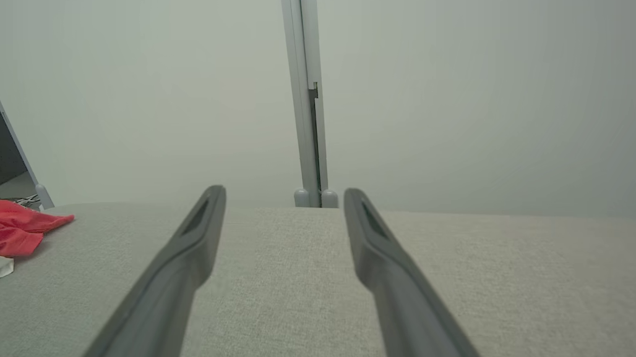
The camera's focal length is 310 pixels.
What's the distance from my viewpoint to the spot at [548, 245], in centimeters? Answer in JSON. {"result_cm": 33.9}
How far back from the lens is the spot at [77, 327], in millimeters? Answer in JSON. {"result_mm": 255}
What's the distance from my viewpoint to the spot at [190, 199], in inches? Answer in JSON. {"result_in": 33.6}
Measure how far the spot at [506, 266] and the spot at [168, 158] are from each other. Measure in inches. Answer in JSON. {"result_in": 31.3}
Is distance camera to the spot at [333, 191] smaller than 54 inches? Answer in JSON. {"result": true}
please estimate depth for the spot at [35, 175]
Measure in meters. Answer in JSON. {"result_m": 0.946}
